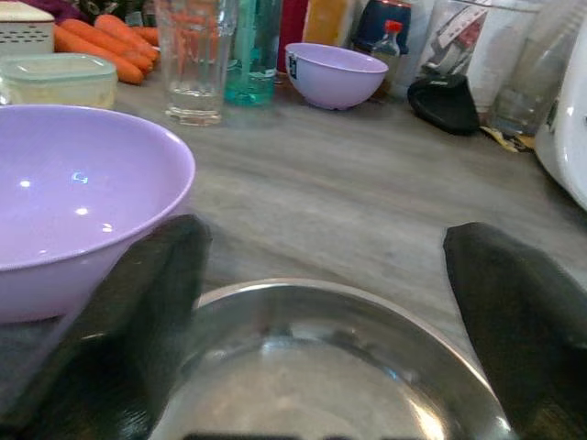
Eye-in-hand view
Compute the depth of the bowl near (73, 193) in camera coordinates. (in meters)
0.226 meters.
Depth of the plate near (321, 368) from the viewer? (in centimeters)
15.8 centimeters.
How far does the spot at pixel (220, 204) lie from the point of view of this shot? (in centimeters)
27.0 centimeters.
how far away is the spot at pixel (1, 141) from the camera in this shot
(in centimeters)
21.3 centimeters.
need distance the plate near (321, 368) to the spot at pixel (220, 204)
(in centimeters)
14.8 centimeters.
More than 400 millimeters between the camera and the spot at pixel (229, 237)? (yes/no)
No.
